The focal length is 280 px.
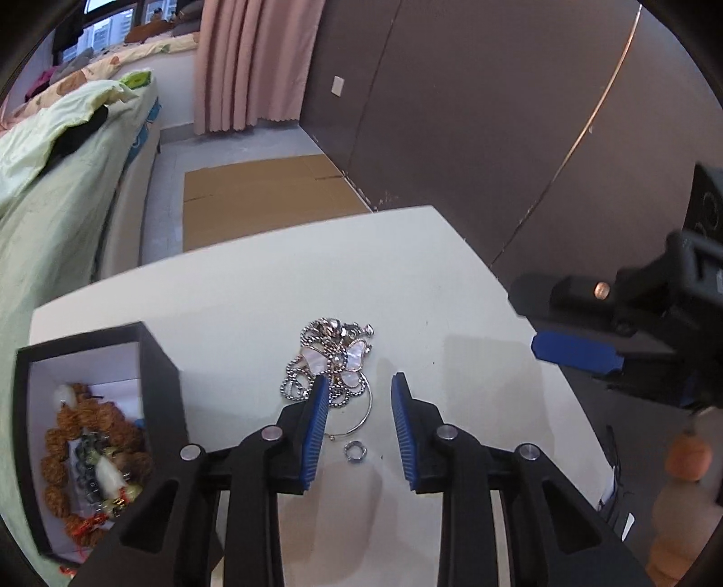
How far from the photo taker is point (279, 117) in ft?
4.090

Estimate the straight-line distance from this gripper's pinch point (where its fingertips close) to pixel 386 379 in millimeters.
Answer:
50

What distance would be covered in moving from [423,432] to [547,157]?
1.992ft

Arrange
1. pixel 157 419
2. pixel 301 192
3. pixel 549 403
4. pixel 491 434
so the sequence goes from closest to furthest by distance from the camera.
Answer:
pixel 157 419
pixel 491 434
pixel 549 403
pixel 301 192

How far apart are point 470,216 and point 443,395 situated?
23.81 inches

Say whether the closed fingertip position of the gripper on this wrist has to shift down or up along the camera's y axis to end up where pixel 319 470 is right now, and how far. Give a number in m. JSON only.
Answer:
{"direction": "down", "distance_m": 0.055}

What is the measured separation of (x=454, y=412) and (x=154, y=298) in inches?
9.04

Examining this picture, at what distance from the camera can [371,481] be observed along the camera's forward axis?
137 mm

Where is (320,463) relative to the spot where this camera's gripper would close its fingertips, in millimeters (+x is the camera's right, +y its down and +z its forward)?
(-23, 52, 7)

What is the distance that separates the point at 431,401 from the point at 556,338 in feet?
0.298

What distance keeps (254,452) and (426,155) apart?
0.840 meters

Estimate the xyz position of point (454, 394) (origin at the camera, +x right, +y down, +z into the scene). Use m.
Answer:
(0.065, 0.060, 0.180)

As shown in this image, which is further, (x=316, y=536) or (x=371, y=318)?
(x=371, y=318)

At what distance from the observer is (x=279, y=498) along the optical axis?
12.0 cm

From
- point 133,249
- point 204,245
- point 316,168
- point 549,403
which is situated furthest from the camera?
point 316,168

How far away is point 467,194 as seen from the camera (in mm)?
638

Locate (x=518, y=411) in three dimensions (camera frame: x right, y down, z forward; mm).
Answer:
(123, 80, 181)

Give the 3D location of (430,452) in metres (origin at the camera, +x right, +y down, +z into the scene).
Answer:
(0.020, 0.042, 0.072)

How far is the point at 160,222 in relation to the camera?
0.763 meters

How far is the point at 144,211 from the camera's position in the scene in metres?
0.766

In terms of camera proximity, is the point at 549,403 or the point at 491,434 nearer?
the point at 491,434

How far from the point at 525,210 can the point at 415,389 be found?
539 millimetres

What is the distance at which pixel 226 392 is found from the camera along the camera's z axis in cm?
14.6

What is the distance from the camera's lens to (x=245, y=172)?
1011mm

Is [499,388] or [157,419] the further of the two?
[499,388]

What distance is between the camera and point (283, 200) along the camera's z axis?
3.119 feet

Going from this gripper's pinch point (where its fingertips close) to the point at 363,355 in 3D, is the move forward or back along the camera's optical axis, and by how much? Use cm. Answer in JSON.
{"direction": "forward", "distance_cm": 5.0}
